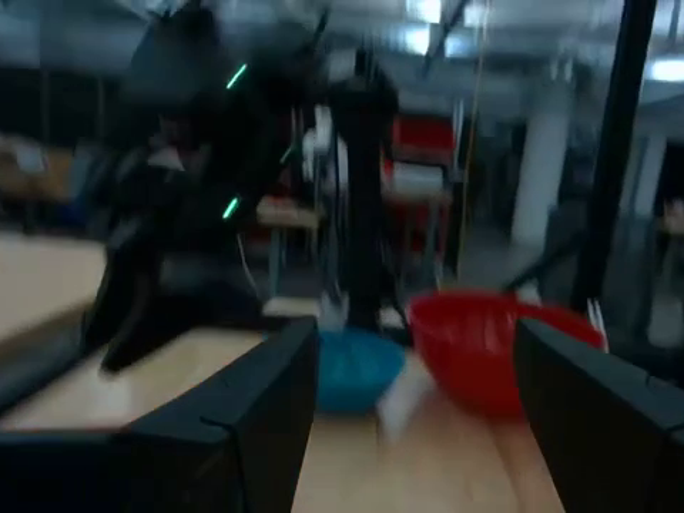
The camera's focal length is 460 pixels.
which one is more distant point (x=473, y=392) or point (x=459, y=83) point (x=459, y=83)
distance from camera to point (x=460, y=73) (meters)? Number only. 4.45
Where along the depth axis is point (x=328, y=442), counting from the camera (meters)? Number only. 0.49
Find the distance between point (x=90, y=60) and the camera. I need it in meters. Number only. 3.74
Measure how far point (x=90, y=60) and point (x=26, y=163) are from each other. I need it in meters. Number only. 1.53
